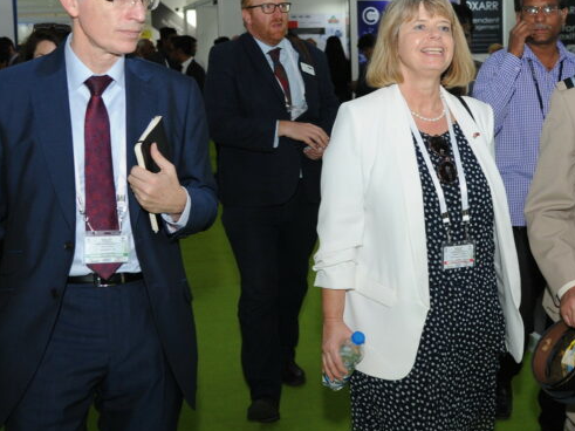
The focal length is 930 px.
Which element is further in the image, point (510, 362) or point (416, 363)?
point (510, 362)

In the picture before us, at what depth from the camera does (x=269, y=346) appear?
152 inches

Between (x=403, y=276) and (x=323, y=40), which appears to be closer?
(x=403, y=276)

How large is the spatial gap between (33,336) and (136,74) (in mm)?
602

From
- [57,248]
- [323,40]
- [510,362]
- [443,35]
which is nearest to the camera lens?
[57,248]

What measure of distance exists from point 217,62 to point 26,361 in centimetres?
204

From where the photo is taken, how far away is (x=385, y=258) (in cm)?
230

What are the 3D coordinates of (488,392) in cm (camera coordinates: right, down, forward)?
(53, 47, 246)

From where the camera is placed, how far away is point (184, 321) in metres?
2.13

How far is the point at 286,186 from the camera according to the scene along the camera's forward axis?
3.73 m

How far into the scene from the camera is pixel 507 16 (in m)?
12.4

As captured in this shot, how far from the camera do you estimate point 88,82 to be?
207 centimetres

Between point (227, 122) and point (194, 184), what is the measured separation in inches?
61.6

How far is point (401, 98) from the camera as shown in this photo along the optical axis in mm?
2371

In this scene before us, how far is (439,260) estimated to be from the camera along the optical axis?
2.31 meters

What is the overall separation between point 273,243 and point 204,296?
8.54ft

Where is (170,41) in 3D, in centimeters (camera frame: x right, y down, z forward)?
(-130, -194, 1043)

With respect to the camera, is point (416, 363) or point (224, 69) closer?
point (416, 363)

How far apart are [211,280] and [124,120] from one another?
478cm

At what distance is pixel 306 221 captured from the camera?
3.94 m

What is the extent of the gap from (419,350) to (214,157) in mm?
11570

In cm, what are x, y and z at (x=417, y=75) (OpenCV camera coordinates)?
(34, -37, 240)

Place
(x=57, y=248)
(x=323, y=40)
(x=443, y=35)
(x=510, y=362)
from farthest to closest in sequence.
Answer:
(x=323, y=40)
(x=510, y=362)
(x=443, y=35)
(x=57, y=248)
